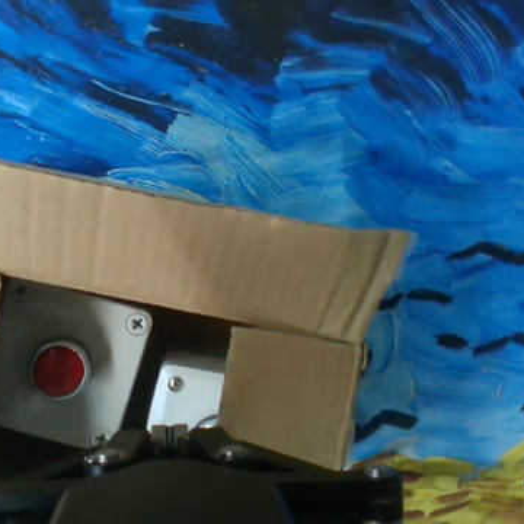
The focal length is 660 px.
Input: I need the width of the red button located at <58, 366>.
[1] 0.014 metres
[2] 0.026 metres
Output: [2]
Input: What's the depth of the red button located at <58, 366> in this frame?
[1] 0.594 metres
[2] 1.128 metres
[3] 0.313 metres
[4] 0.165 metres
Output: [3]
